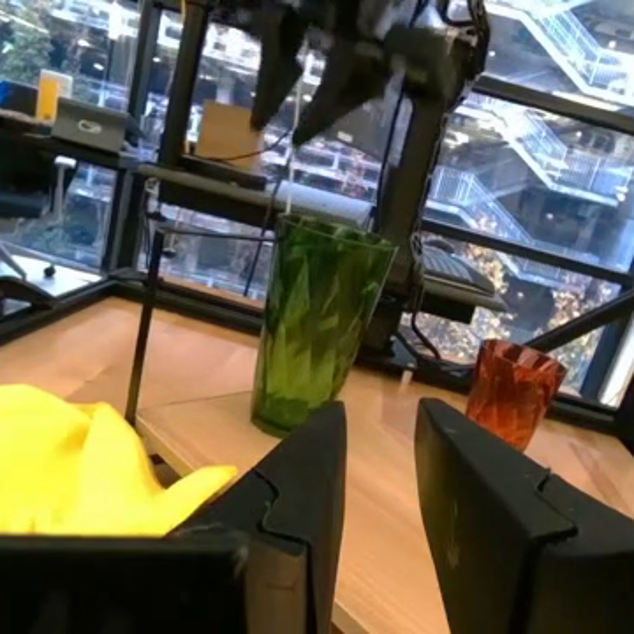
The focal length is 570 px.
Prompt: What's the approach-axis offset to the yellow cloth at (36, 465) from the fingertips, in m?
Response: 0.186 m

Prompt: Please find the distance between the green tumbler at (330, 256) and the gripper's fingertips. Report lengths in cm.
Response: 29.5 cm

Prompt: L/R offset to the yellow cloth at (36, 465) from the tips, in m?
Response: 0.180 m to the left

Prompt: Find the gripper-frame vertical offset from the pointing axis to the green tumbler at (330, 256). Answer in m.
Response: 0.037 m down

